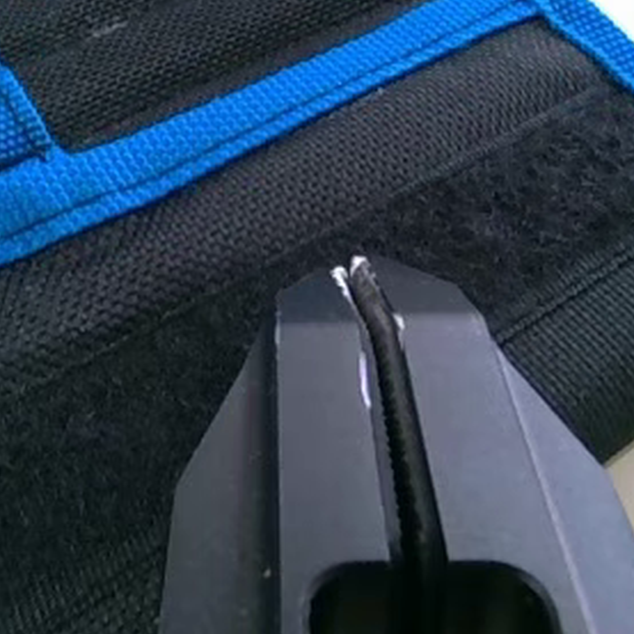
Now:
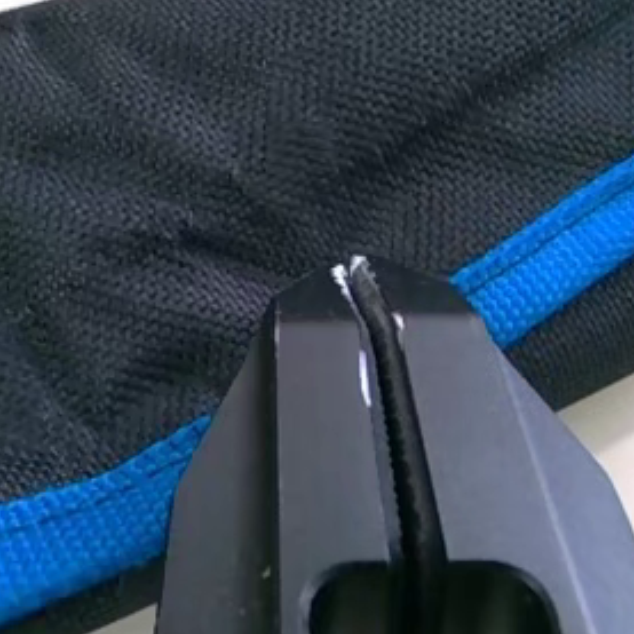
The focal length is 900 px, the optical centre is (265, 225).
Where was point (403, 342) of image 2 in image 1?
on the gripper
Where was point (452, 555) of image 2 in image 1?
on the gripper
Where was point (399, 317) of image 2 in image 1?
on the gripper
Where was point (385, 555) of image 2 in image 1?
on the gripper
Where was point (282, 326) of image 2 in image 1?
on the gripper
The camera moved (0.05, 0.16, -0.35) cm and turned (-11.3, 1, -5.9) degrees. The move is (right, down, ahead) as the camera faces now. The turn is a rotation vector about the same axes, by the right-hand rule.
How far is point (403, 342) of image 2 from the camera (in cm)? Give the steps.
Same point in image 1: it moves with the camera, so can't triangulate
Estimated depth ≈ 7.4 cm
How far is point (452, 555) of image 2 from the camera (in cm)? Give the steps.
Same point in image 1: it moves with the camera, so can't triangulate
Estimated depth ≈ 5.7 cm
